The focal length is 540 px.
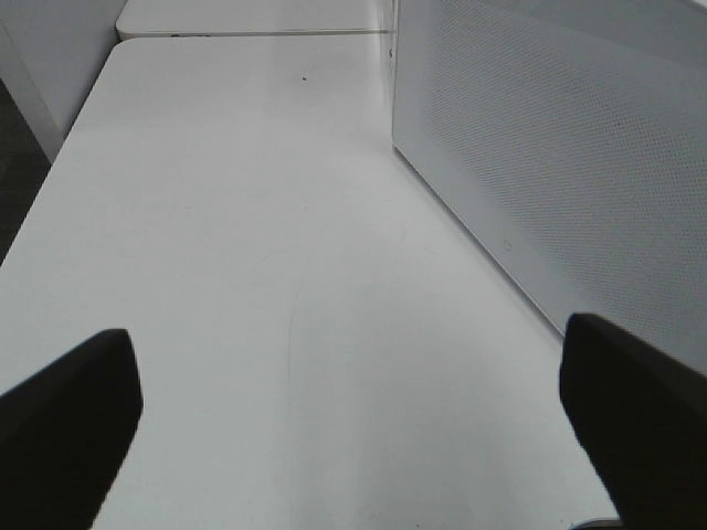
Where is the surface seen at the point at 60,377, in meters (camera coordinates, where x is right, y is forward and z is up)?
(-0.050, 0.095, -0.024)

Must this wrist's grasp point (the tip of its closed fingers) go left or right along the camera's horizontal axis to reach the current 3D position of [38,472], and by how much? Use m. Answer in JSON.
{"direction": "left", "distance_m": 0.049}

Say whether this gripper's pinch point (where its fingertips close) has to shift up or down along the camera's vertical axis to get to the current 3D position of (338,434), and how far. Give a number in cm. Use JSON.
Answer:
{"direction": "down", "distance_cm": 9.4}

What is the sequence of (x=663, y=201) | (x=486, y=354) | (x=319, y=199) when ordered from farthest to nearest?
(x=319, y=199), (x=486, y=354), (x=663, y=201)

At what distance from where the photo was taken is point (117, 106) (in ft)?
2.006

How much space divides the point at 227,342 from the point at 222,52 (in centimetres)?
42.3

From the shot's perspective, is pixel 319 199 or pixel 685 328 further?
pixel 319 199

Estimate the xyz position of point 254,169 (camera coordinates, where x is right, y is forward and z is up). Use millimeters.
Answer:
(-95, 534, 70)

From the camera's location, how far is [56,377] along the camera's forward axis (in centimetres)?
9.5

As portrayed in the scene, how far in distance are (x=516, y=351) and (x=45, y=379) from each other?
1.147 ft

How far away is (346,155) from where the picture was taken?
545 mm

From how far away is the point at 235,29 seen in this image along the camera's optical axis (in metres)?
0.718

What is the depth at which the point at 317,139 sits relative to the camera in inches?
22.14

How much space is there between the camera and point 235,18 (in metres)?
0.739

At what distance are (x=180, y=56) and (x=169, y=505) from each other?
1.736 feet

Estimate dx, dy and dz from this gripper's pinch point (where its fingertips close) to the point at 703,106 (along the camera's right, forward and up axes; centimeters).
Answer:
(15.5, 12.1, 9.1)

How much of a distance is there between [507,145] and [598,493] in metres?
0.226

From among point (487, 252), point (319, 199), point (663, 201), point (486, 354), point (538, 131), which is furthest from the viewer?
point (319, 199)

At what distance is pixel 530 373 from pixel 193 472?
232 mm

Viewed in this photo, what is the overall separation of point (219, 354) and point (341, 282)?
110mm

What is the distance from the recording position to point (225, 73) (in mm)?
650

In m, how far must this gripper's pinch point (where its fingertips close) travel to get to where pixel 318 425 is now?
0.257

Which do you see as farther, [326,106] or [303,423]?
[326,106]

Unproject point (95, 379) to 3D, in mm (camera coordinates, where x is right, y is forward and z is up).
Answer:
(-48, 102, -26)

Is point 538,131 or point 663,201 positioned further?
point 538,131

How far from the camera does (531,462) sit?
343 millimetres

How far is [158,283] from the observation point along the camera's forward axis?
44.3cm
